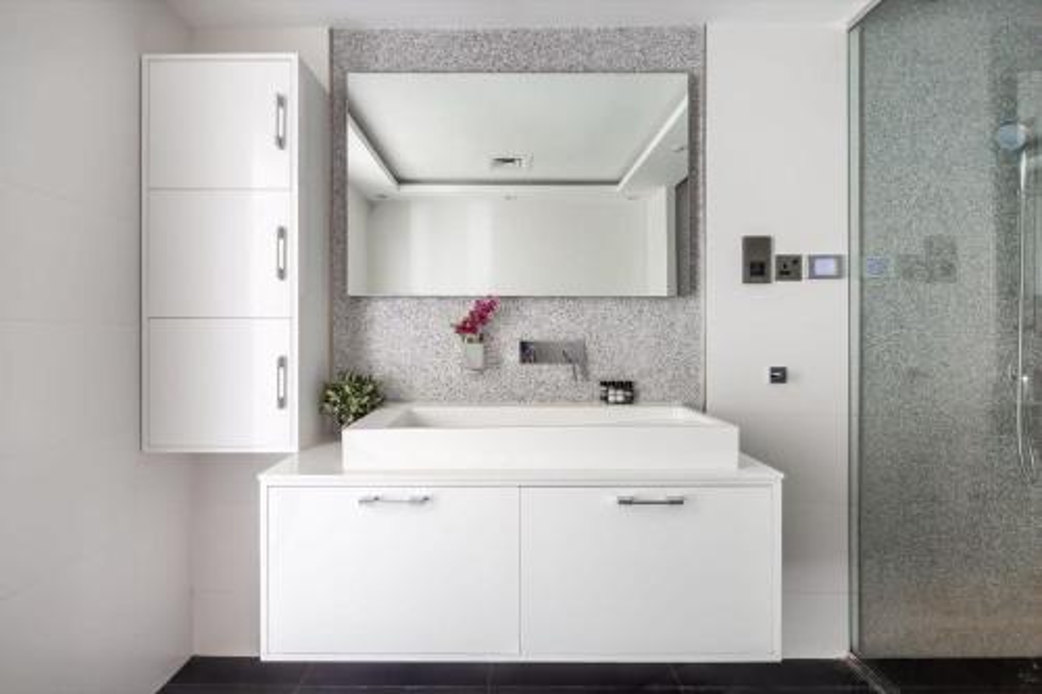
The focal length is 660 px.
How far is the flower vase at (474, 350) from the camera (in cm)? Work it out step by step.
Edge pixels: (472, 334), (477, 371)
Actual size: about 12.7 cm
Apparent size = sqrt((477 - 472)^2 + (371 - 334)^2) = 37 px
Depth = focal length * actual size / apparent size = 660 * 12.7 / 37 = 226.5 cm
